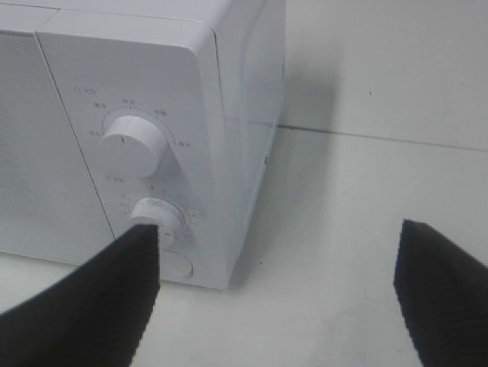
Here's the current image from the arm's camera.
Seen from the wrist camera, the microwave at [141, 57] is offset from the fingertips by 0.072 m to the left.
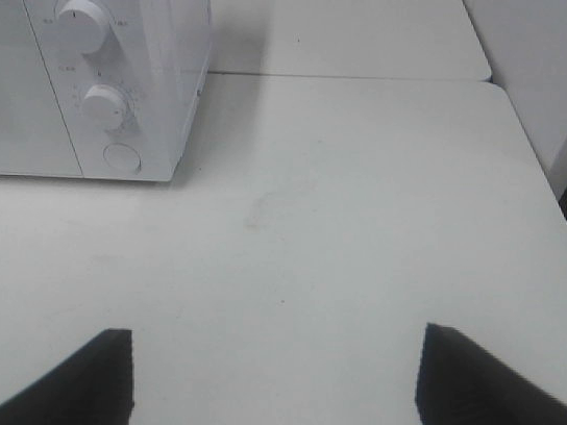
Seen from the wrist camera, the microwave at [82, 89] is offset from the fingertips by 0.164 m to the left.
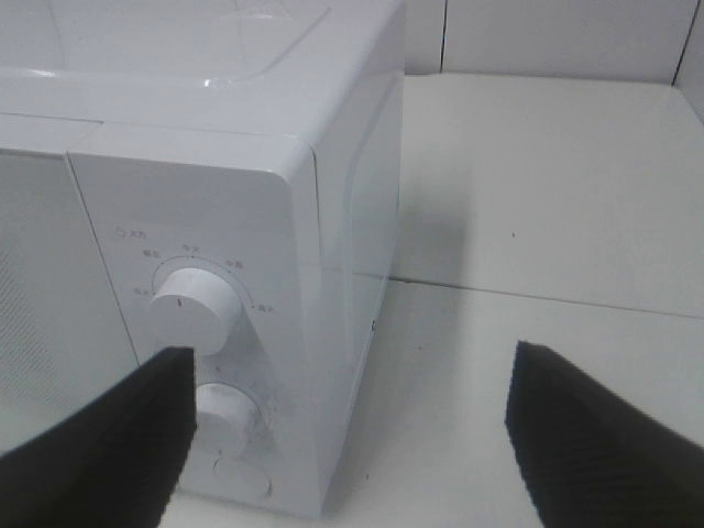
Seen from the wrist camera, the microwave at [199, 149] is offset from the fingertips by 0.058 m to the left.
